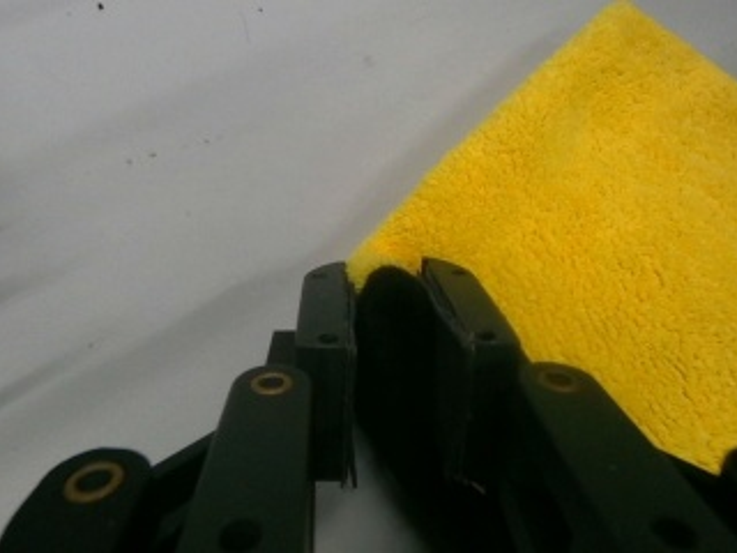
Relative to the camera, is pixel (337, 533) farther off than pixel (593, 79)?
[A] Yes
[B] No
Answer: [B] No
does pixel (252, 270) exceed 200 mm in distance from the camera
[A] Yes
[B] No
Answer: [B] No
How far is pixel (28, 97) from where the picture was taken?
[A] 92 mm
[B] 192 mm
[C] 64 mm
[D] 133 mm
Answer: [D] 133 mm
Range to pixel (213, 418)?
[A] 103 mm
[B] 154 mm
[C] 70 mm
[D] 47 mm
Answer: [A] 103 mm
Camera-to-pixel (328, 180) range?
[A] 204 mm
[B] 136 mm
Answer: [B] 136 mm
Compute the norm of the vector from pixel (247, 254) to pixel (328, 180).
[A] 47 mm
[B] 31 mm
Answer: [B] 31 mm
Estimate the distance between the camera and pixel (247, 254).
[A] 266 mm
[B] 122 mm
Answer: [B] 122 mm
